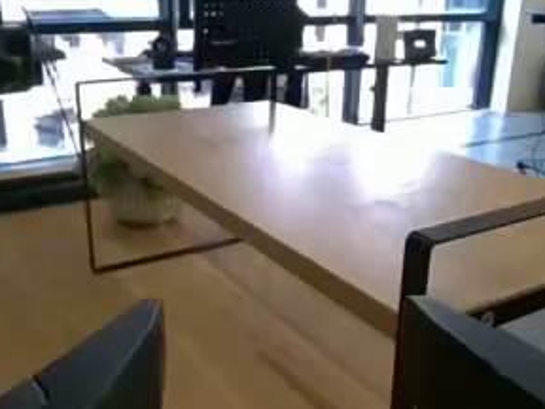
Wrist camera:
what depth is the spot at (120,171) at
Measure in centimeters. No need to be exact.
Roughly 64 cm.

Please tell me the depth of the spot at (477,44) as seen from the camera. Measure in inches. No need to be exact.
About 187 in.

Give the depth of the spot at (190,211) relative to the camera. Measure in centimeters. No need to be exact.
That's 73 cm.

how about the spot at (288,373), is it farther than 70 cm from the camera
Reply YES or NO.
NO

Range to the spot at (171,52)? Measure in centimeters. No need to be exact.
287 cm or so.

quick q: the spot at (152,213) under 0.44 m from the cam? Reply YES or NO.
NO

